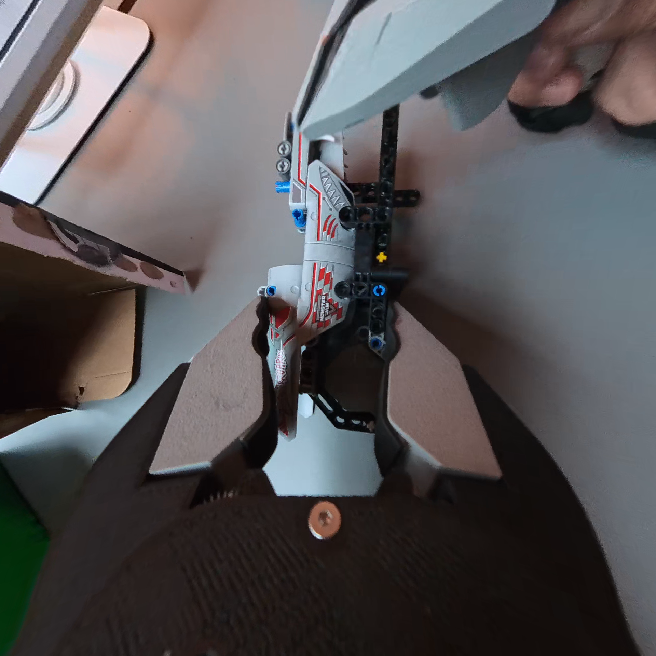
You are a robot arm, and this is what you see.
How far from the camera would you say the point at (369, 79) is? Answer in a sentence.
The range from the camera to the point at (369, 79) is 2.9 in.
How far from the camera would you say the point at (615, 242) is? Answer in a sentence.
The range from the camera to the point at (615, 242) is 6.0 in.
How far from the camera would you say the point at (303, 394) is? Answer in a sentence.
The range from the camera to the point at (303, 394) is 5.7 in.
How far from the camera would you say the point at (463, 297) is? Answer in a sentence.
The range from the camera to the point at (463, 297) is 6.5 in.
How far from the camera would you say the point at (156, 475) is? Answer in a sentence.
The range from the camera to the point at (156, 475) is 2.4 in.
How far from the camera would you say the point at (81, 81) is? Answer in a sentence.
The range from the camera to the point at (81, 81) is 10.8 in.
